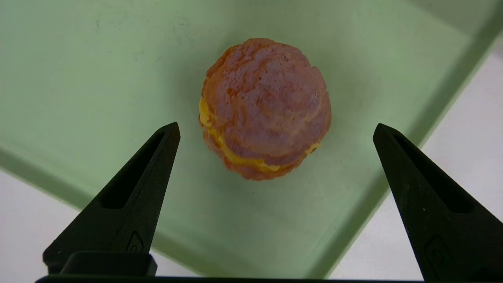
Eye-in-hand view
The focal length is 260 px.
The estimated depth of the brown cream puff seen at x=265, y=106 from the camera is 4.4 inches.
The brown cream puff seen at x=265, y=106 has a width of 2.6 inches.
